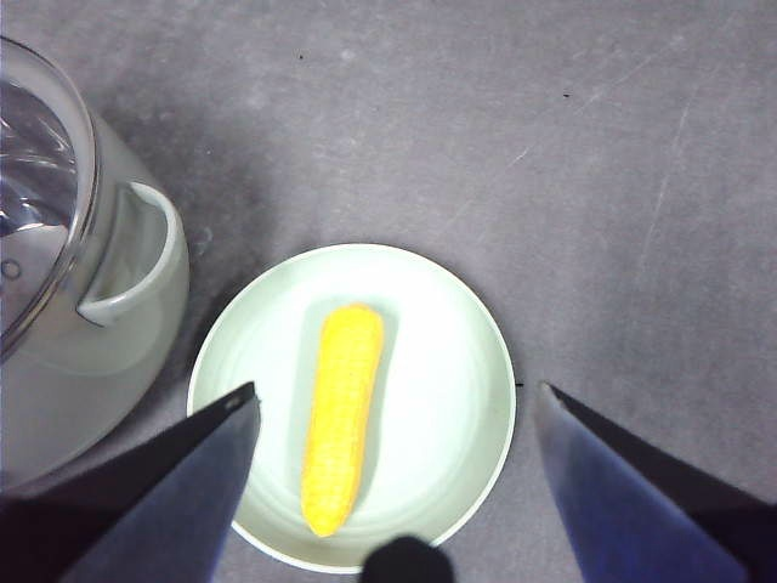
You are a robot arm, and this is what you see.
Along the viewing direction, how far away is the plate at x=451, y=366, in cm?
36.3 cm or so.

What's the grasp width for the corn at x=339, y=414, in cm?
I'd say 3.5 cm.

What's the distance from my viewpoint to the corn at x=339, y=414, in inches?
12.5 in or so.

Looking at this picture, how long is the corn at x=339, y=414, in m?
It measures roughly 0.136 m.

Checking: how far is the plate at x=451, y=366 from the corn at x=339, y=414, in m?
Around 0.085 m.

